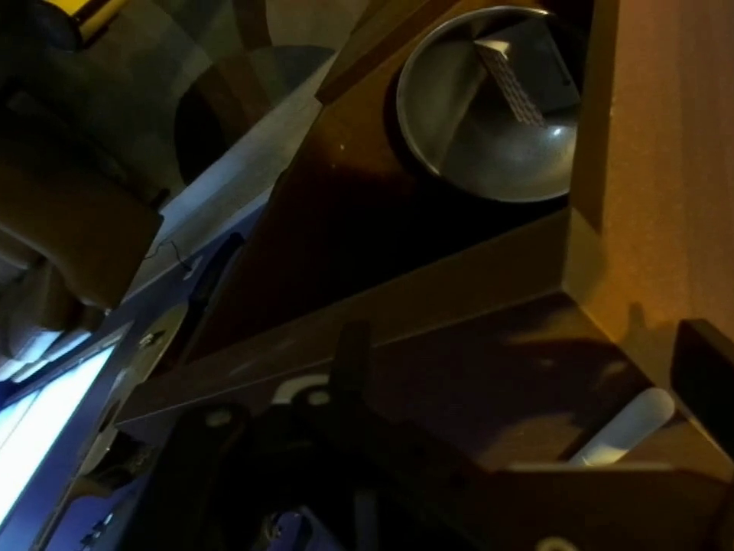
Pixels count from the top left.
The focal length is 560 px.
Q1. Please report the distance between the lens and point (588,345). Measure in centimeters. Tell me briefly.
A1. Approximately 16.6 cm.

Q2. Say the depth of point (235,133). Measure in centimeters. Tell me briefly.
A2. Estimated at 229.7 cm.

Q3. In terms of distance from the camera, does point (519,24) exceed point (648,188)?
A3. Yes

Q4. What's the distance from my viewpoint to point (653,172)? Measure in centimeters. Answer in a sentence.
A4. It's roughly 22.7 cm from the lens.

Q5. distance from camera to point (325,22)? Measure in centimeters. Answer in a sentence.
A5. It's about 176.8 cm away.

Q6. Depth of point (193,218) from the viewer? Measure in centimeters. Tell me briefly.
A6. Somewhere near 286.3 cm.

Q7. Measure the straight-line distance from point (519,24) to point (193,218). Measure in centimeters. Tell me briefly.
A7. Looks like 260.3 cm.

